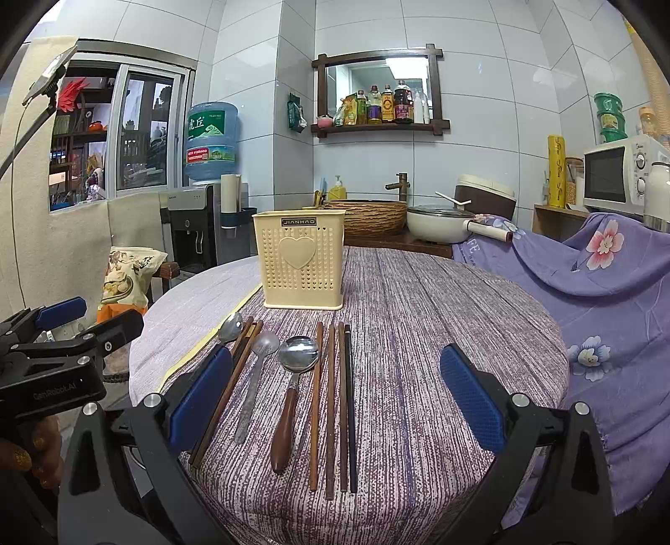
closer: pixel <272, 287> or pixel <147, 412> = pixel <147, 412>
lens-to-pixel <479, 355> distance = 273 millimetres
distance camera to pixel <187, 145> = 981 millimetres
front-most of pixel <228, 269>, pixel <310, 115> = pixel <228, 269>
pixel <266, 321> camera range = 377 millimetres
